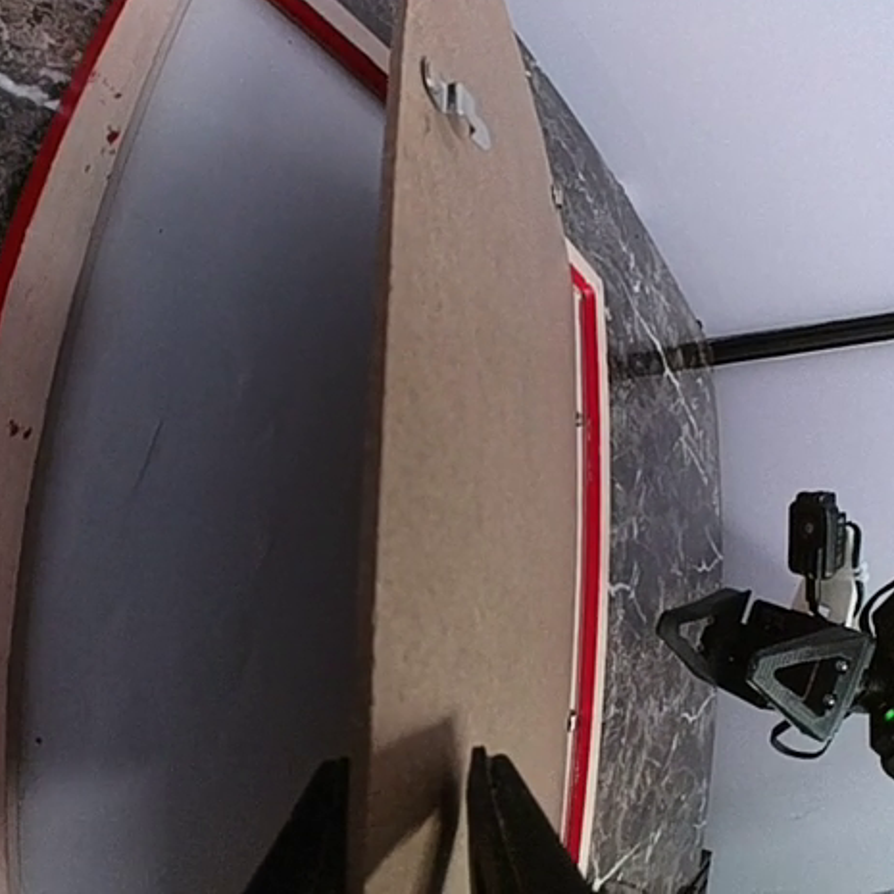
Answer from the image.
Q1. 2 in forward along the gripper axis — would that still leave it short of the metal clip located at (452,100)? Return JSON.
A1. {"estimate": true}

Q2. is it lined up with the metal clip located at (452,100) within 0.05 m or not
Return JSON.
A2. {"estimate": false}

